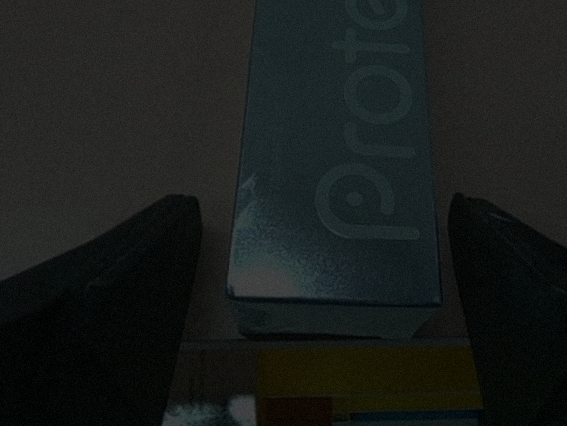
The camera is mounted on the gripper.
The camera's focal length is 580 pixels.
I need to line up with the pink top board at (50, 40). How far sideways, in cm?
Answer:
8.6 cm to the left
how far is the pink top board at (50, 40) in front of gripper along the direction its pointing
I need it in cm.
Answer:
6.0 cm
